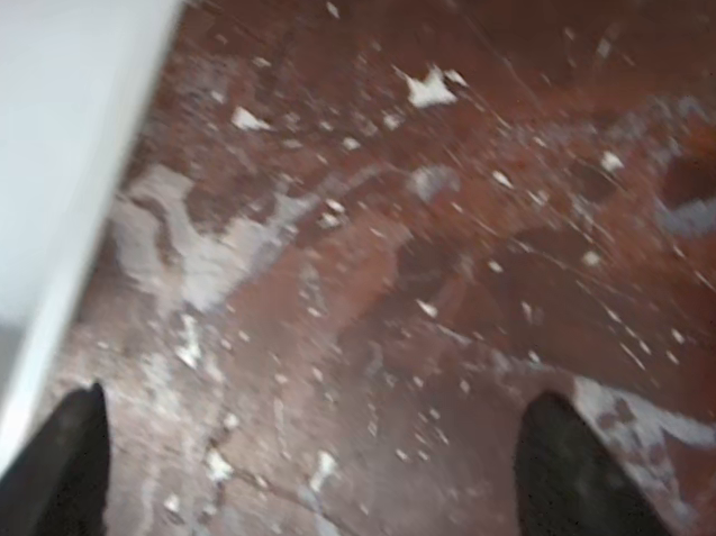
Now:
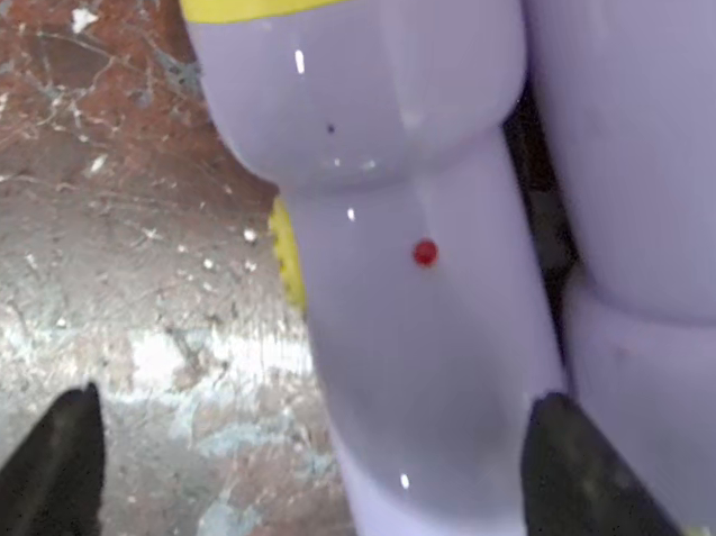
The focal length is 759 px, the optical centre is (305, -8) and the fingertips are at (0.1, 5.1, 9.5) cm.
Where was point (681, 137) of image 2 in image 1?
out of view
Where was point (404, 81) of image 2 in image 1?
out of view
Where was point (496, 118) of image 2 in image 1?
out of view
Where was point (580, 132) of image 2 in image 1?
out of view
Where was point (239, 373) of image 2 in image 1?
[644, 429]
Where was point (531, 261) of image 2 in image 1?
out of view
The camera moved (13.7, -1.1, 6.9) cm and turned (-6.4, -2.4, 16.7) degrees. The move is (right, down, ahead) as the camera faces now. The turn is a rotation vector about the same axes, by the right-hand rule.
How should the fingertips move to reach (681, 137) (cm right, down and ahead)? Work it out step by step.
Match in image 1: out of view, so can't triangulate
Depth ≈ 9.8 cm
Right of the camera ≈ 4.9 cm
Down from the camera ≈ 1.7 cm
From the fingertips = (right, down, depth) − fingertips = (4.9, 1.7, 9.8) − (0.1, 5.1, 9.5) = (4.8, -3.4, 0.3) cm
Between the fingers? no
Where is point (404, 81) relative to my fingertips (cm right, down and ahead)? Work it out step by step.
Match in image 1: out of view, so can't triangulate
Depth ≈ 9.1 cm
Right of the camera = (x − centre x) × depth ÷ focal length = (404 − 305) × 9.1 ÷ 759 = 1.2 cm
Down from the camera = (y − centre y) × depth ÷ focal length = (81 − (-8)) × 9.1 ÷ 759 = 1.1 cm
From the fingertips = (right, down, depth) − fingertips = (1.2, 1.1, 9.1) − (0.1, 5.1, 9.5) = (1.1, -4.0, -0.4) cm
Between the fingers? no
